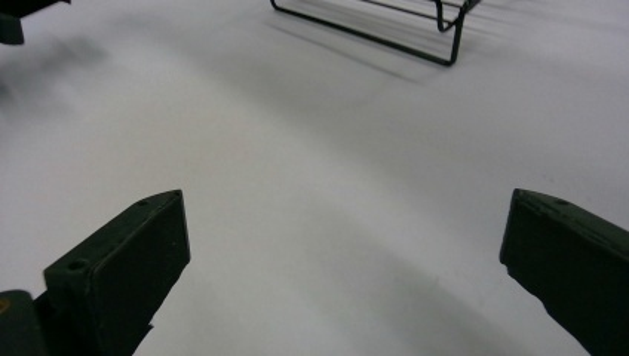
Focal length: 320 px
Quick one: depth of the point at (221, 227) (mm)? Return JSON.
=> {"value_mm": 178}
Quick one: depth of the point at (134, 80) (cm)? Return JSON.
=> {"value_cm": 29.5}
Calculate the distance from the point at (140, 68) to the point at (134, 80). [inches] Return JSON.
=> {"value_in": 0.8}
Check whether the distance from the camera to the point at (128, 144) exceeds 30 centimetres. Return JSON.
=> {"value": false}
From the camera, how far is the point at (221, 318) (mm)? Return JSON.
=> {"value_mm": 147}
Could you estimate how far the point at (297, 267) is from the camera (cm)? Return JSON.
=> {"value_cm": 15.6}
